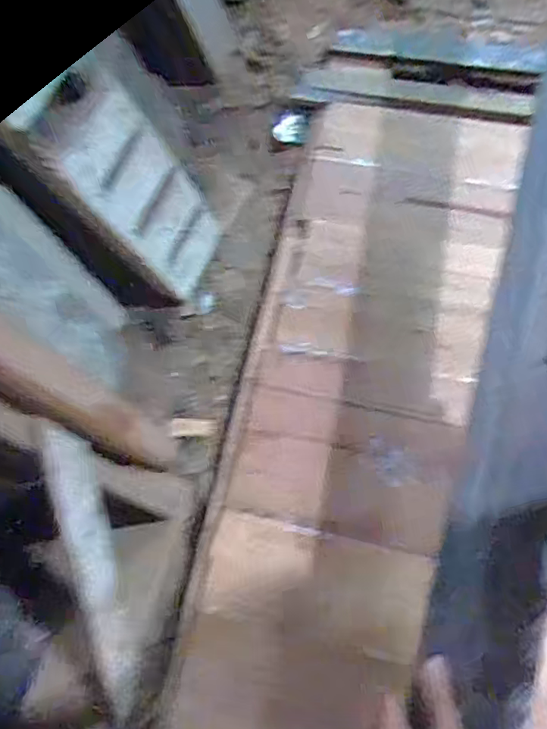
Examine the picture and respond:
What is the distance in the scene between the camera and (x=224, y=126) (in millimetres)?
911

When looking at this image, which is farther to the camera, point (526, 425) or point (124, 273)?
point (124, 273)

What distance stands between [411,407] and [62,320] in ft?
1.47

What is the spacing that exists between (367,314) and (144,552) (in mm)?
425

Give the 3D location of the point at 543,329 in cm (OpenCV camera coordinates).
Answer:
(24.7, -3.2, 54.6)

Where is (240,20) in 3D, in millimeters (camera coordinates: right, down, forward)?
(-58, -604, 1047)

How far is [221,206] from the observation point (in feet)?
3.00

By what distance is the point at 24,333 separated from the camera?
0.65 metres

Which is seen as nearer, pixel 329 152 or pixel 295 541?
pixel 295 541

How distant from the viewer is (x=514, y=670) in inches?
19.72

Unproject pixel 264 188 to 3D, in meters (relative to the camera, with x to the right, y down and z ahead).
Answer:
(-0.015, -0.275, 0.933)

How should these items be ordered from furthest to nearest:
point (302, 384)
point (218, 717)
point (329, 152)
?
point (329, 152)
point (302, 384)
point (218, 717)

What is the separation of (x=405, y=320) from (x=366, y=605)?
14.60 inches

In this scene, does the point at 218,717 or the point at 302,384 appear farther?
the point at 302,384

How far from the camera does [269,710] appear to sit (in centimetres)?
66.6

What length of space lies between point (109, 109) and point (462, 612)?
61.4cm

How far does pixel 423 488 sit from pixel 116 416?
0.39 meters

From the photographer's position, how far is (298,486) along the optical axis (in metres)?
0.75

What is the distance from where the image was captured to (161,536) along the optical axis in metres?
0.72

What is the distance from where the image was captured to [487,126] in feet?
3.08

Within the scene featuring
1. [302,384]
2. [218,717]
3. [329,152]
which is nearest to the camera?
[218,717]

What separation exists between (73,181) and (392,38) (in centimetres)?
60.5

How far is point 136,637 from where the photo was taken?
27.18 inches
